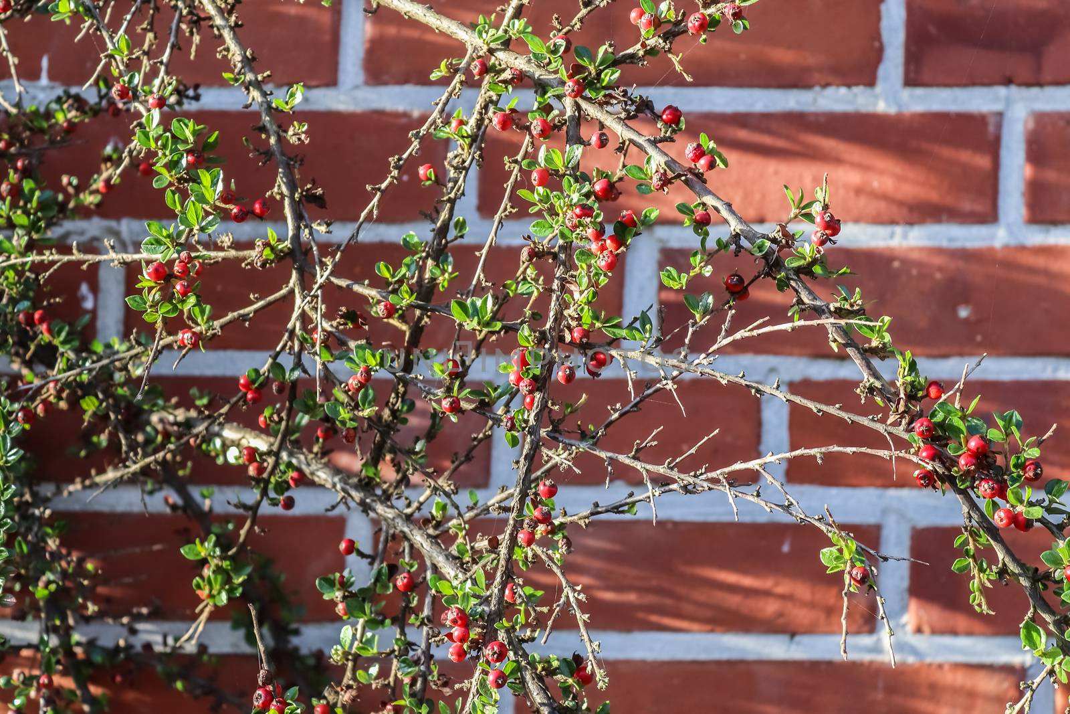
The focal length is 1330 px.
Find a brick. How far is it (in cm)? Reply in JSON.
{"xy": [818, 151], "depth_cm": 60.0}
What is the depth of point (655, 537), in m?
0.614
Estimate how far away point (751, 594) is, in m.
0.613
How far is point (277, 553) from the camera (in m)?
0.616
